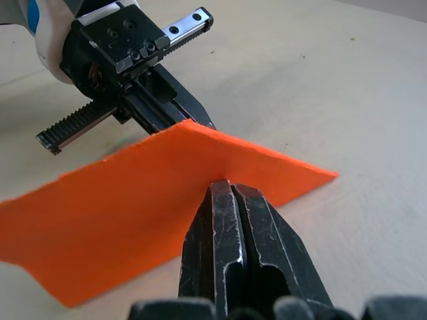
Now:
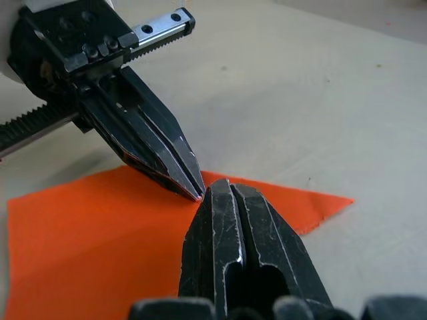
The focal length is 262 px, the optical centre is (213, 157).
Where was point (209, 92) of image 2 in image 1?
[203, 76]
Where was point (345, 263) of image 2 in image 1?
[314, 206]
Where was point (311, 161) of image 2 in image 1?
[290, 129]
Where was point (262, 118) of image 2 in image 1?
[250, 96]
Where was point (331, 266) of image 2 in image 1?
[304, 209]
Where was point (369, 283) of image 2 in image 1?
[332, 219]
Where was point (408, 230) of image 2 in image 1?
[365, 178]
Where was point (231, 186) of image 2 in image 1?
on the gripper
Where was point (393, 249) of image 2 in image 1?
[352, 194]
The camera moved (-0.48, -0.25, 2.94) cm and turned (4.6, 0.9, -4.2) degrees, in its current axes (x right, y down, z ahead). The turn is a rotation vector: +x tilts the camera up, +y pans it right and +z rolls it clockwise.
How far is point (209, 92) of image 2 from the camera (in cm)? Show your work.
In image 1: (203, 76)
Lens distortion: small
With the camera's turn undone = (203, 76) rotated by (-4.6, -0.9, 4.2) degrees = (204, 98)
Disparity in y = 98 - 92 = 6 px, too small to triangulate
Estimated depth ≈ 19.3 cm
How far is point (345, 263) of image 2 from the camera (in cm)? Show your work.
In image 1: (314, 206)
Lens distortion: small
With the camera's turn undone = (314, 206) rotated by (-4.6, -0.9, 4.2) degrees = (307, 235)
Disparity in x = 307 - 345 = -38 px
Pixels from centre = 307 - 213 = 94 px
Depth = (focal length · move right - pixels from centre · move ahead) / disparity = (262 · (-0.48) - 94 · 2.94) / (-38) = (-125.76 - 276.36) / (-38) = -402.12 / (-38) = 10.6 cm
